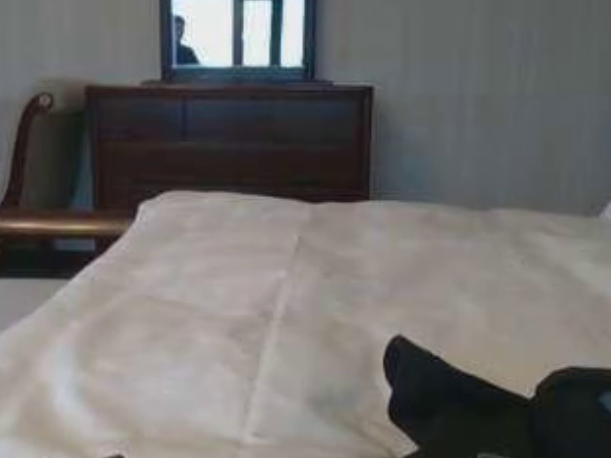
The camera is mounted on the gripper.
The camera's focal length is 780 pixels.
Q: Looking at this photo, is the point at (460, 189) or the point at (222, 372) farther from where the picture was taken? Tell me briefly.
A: The point at (460, 189), by depth.
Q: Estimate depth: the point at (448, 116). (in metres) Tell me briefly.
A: 3.65m from the camera.
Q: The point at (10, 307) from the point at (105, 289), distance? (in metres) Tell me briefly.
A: Estimated: 0.61m.
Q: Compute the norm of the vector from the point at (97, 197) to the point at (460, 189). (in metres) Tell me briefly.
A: Around 1.66m, point to point.
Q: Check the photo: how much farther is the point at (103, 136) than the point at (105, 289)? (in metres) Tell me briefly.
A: The point at (103, 136) is 2.23m farther back.
